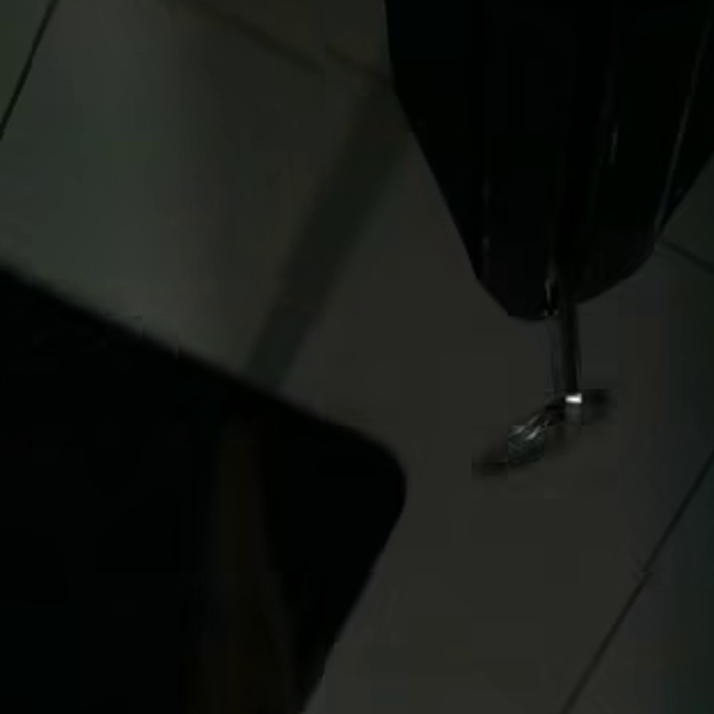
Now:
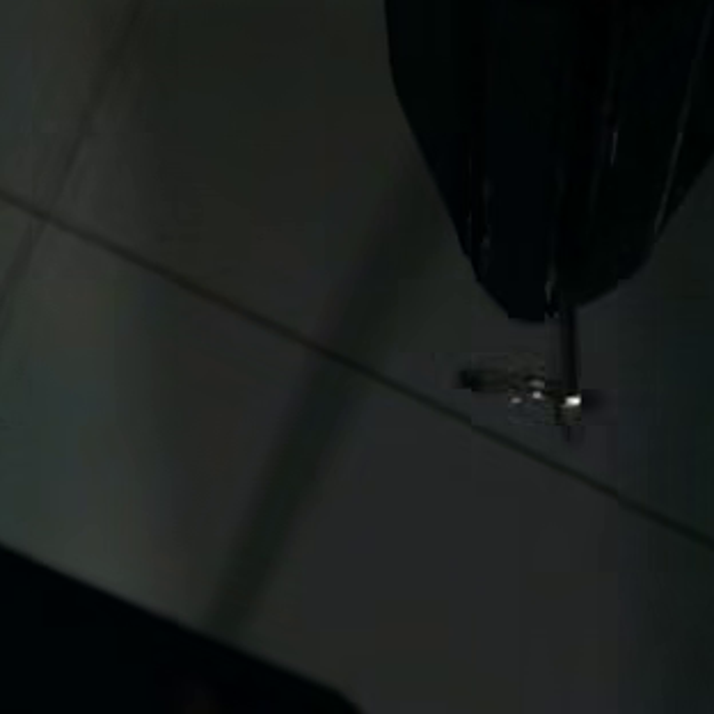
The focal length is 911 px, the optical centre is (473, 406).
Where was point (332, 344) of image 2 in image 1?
[377, 84]
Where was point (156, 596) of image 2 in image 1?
[196, 342]
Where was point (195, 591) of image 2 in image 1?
[234, 339]
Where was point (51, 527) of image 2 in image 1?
[93, 267]
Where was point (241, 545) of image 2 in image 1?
[280, 293]
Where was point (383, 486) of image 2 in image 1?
[424, 236]
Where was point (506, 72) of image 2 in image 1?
on the gripper
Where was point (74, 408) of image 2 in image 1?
[116, 143]
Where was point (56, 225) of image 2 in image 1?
out of view
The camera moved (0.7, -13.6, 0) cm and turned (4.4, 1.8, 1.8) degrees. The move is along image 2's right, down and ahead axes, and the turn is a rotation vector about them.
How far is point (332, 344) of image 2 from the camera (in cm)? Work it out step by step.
Match in image 1: (377, 84)
Lens distortion: small
Without the rotation = (377, 84) rotated by (-4.4, -1.8, -1.8) degrees = (342, 163)
Parallax in y = 163 − 344 = -181 px
Pixels from centre = 163 − 406 = -243 px
Depth = (focal length × move down − pixels from centre × move ahead) ÷ parallax = (911 × (-13.6) − (-243) × 0) ÷ (-181) = (-12389.6 − 0) ÷ (-181) = -12389.6 ÷ (-181) = 68.5 cm
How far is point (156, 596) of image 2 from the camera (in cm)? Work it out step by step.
Match in image 1: (196, 342)
Lens distortion: small
Without the rotation = (196, 342) rotated by (-4.4, -1.8, -1.8) degrees = (164, 421)
Parallax in y = 421 − 596 = -175 px
Pixels from centre = 421 − 406 = 15 px
Depth = (focal length × move down − pixels from centre × move ahead) ÷ parallax = (911 × (-13.6) − 15 × 0) ÷ (-175) = (-12389.6 − 0) ÷ (-175) = -12389.6 ÷ (-175) = 70.8 cm
